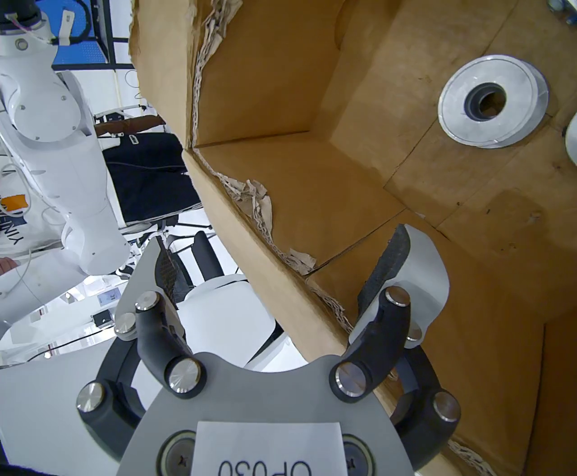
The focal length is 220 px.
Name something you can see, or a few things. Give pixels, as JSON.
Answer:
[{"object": "dark hub", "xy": [491, 101]}, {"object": "box", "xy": [294, 90]}]

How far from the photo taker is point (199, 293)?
48.6 cm
